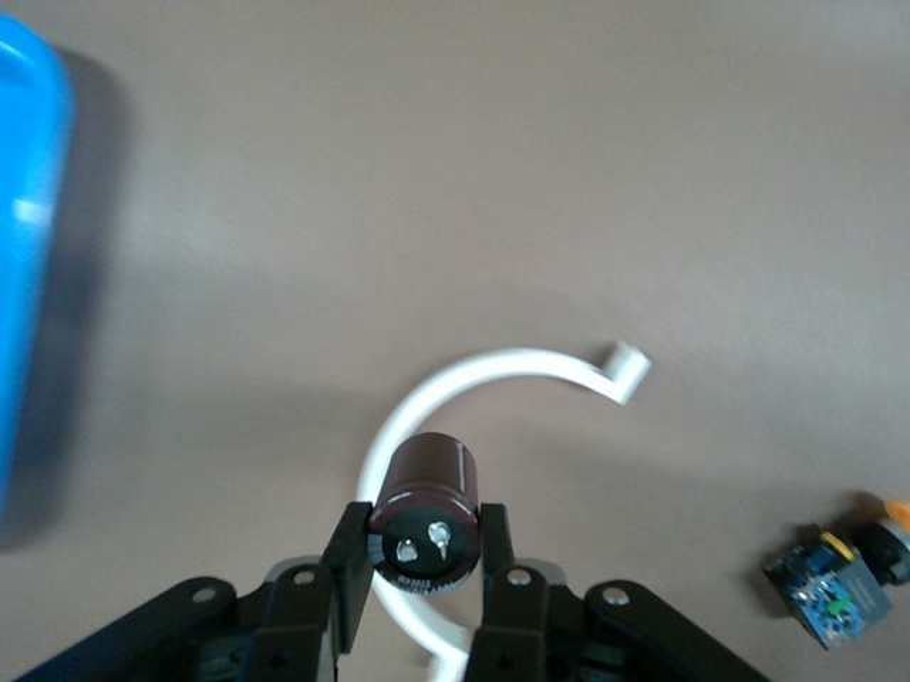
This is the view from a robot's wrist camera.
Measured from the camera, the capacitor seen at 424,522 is 14.6 centimeters away.
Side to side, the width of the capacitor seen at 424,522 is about 2.7 centimeters.
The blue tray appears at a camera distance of 24.8 centimeters.
